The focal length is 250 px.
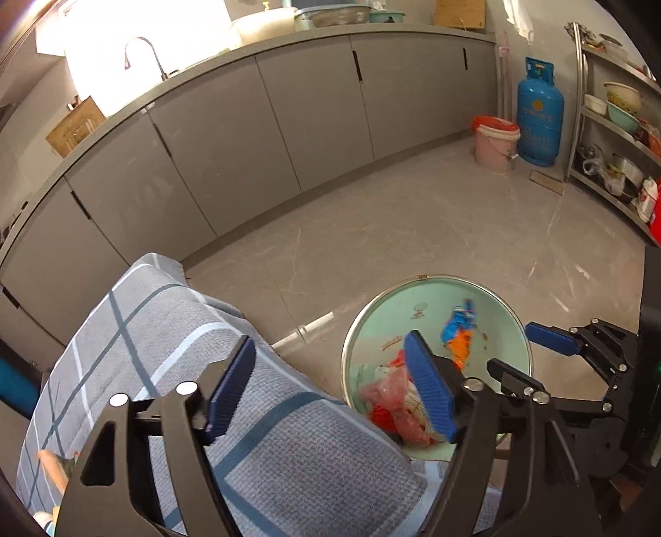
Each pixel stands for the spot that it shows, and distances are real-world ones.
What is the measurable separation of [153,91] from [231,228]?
0.679 meters

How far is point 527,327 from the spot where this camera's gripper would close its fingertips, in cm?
17.4

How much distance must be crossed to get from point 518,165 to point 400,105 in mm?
767

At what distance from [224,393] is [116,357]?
0.231 m

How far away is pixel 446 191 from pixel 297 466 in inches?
46.54

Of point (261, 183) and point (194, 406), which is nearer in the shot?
point (194, 406)

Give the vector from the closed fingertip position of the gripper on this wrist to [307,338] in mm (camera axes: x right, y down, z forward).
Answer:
(-58, 162, 605)

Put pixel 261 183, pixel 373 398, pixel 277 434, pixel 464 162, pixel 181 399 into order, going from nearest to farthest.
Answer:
pixel 181 399 < pixel 277 434 < pixel 373 398 < pixel 261 183 < pixel 464 162

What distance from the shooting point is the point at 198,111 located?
0.684 metres

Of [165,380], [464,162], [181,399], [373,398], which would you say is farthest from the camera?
[464,162]

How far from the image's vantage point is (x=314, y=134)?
957 millimetres

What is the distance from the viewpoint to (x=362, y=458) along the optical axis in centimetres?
11.4

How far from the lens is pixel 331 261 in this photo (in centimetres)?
90.9

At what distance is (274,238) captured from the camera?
107.1 centimetres

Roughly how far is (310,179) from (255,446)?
1.093 meters

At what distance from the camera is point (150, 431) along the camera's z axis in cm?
6.0

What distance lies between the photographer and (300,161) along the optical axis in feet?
3.318

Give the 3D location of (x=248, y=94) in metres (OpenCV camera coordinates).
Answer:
(-0.284, -0.642, 0.732)

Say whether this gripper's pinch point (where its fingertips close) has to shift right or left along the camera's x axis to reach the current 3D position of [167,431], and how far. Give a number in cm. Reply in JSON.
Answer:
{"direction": "left", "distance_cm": 4.5}

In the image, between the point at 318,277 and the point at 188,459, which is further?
the point at 318,277

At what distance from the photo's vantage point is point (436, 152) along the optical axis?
1287 mm

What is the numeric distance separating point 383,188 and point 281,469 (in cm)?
117.0

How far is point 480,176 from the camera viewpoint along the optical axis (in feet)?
3.482

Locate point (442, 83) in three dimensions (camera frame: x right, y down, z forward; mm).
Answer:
(635, -1036, 1015)

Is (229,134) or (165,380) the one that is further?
(229,134)

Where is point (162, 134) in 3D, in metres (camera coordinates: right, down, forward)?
(-0.582, -0.484, 0.667)

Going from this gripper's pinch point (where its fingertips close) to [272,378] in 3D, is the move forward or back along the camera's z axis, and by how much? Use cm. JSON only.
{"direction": "forward", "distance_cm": 3.4}
